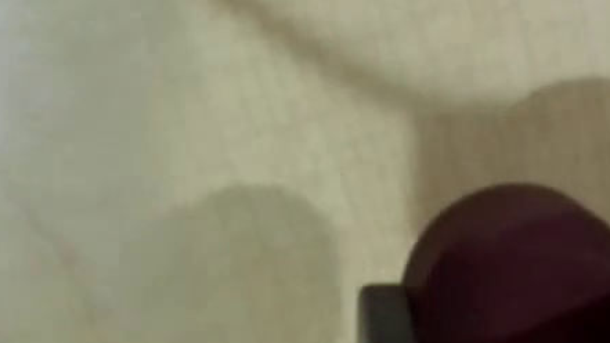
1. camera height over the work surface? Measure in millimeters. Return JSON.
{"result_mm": 217}
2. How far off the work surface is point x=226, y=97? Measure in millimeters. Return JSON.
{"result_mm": 0}
